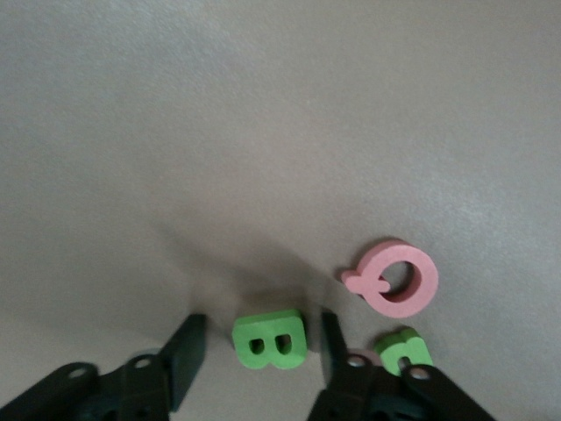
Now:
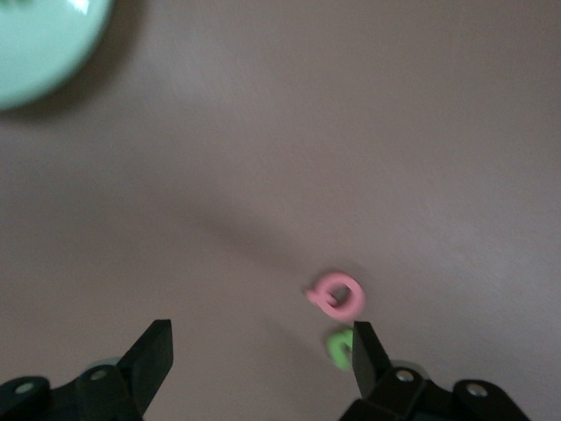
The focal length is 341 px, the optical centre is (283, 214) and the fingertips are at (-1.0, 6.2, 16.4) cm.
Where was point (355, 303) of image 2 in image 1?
[423, 291]
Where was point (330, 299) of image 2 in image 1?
[383, 285]
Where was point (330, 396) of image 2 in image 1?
out of view
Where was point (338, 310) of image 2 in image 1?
[395, 303]
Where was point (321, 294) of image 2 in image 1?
[368, 277]
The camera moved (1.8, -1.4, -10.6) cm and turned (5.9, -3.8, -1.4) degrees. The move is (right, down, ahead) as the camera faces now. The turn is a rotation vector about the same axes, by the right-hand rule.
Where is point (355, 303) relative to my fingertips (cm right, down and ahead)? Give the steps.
Match in image 1: (423, 291)
Lens distortion: small
With the camera's turn undone = (423, 291) rotated by (-5.9, 3.8, 1.4) degrees = (453, 336)
Disparity in x = 453 - 355 = 98 px
Pixels from centre = 453 - 283 = 170 px
Depth = (focal length * move right - pixels from centre * move ahead) / disparity = (341 * 1.8 - 170 * (-10.6)) / 98 = (613.8 - (-1802)) / 98 = 2415.8 / 98 = 24.7 cm
Right of the camera = (x - centre x) * depth / focal length = (355 - 283) * 24.7 / 341 = 5.2 cm
Down from the camera = (y - centre y) * depth / focal length = (303 - 214) * 24.7 / 341 = 6.4 cm
From the fingertips = (right, down, depth) - fingertips = (5.2, 6.4, 24.7) - (-1.0, 6.2, 16.4) = (6.2, 0.2, 8.3) cm
Between the fingers? no
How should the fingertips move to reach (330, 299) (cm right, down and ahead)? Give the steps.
Match in image 1: (383, 285)
Lens distortion: small
With the camera's turn undone = (383, 285) rotated by (-5.9, 3.8, 1.4) degrees = (409, 327)
Disparity in x = 409 - 330 = 79 px
Pixels from centre = 409 - 283 = 126 px
Depth = (focal length * move right - pixels from centre * move ahead) / disparity = (341 * 1.8 - 126 * (-10.6)) / 79 = (613.8 - (-1335.6)) / 79 = 1949.4 / 79 = 24.7 cm
Right of the camera = (x - centre x) * depth / focal length = (330 - 283) * 24.7 / 341 = 3.4 cm
Down from the camera = (y - centre y) * depth / focal length = (299 - 214) * 24.7 / 341 = 6.2 cm
From the fingertips = (right, down, depth) - fingertips = (3.4, 6.2, 24.7) - (-1.0, 6.2, 16.4) = (4.4, 0.0, 8.3) cm
Between the fingers? no
